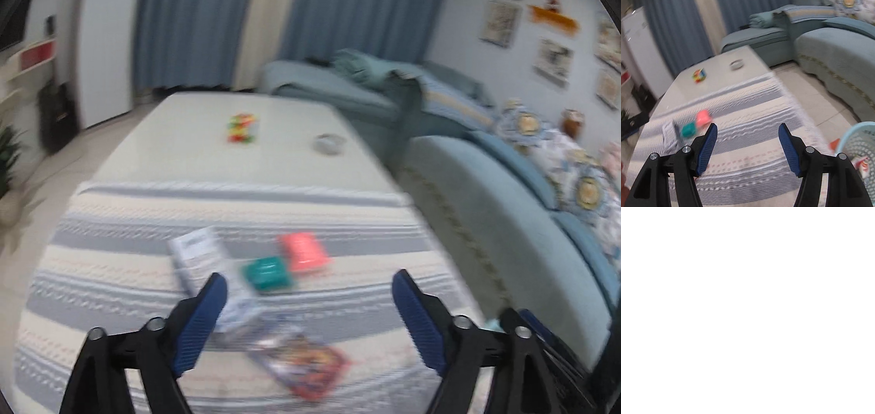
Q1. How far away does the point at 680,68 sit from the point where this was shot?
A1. 1.95 meters

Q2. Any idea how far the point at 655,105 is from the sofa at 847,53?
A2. 2.42 meters

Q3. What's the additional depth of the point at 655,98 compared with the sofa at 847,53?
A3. 1.19 meters

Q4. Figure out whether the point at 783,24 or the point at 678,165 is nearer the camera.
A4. the point at 678,165

